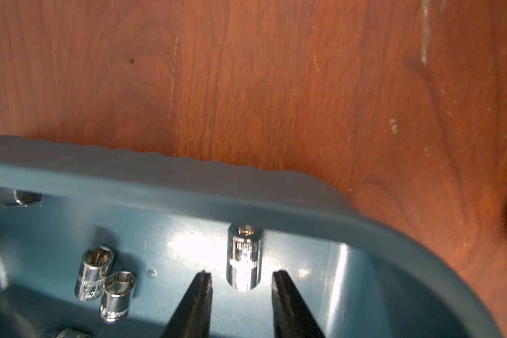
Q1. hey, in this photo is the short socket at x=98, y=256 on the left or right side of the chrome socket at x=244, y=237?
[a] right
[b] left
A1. [b] left

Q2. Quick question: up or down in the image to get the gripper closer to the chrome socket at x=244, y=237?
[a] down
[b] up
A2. [b] up

